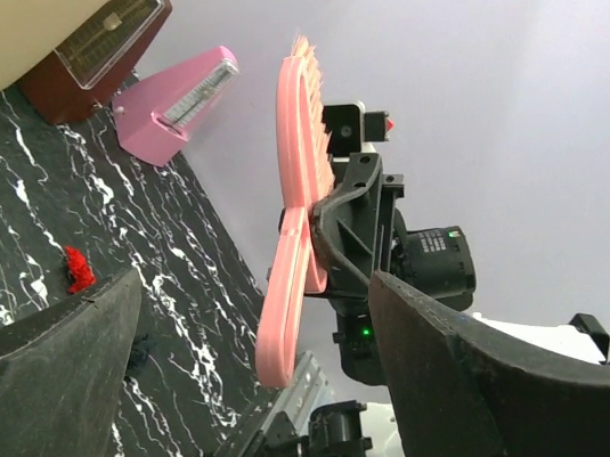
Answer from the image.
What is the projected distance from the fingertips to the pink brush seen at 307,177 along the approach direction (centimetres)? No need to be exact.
The pink brush seen at 307,177: 7 cm.

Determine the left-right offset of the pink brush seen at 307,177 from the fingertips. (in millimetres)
Probably 24 mm right.

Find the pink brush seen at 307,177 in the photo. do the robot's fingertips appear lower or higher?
The robot's fingertips are lower in the photo.

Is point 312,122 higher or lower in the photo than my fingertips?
In the photo, point 312,122 appears higher than the fingertips.

